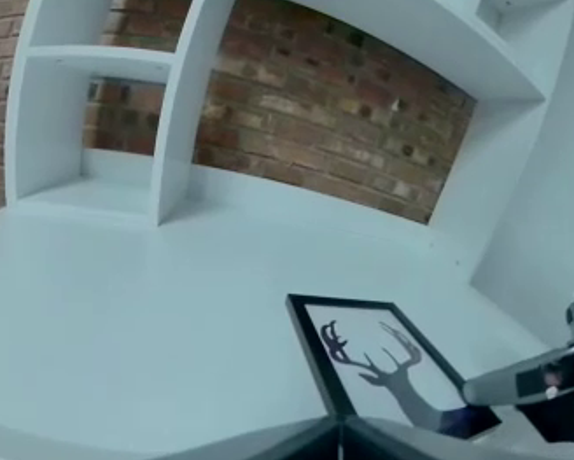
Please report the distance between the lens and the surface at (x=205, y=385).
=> 0.169 meters
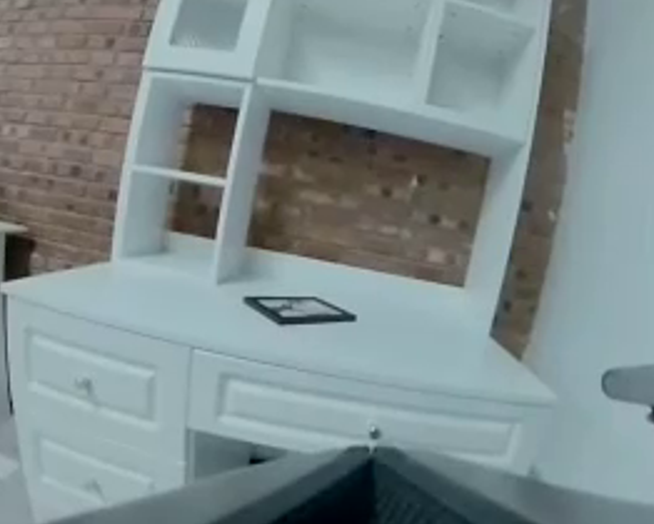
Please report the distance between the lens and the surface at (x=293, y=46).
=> 1.084 meters
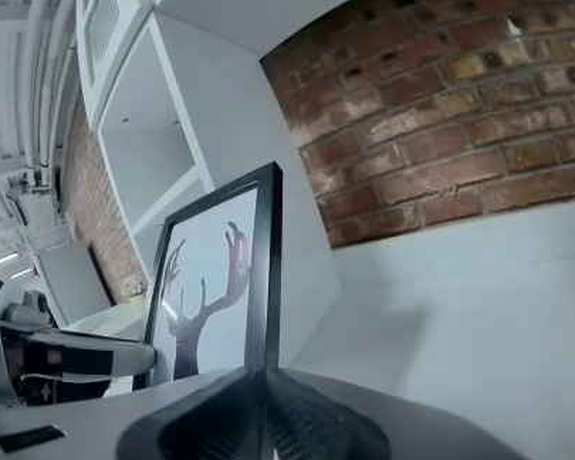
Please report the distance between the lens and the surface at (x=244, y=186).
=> 0.160 meters
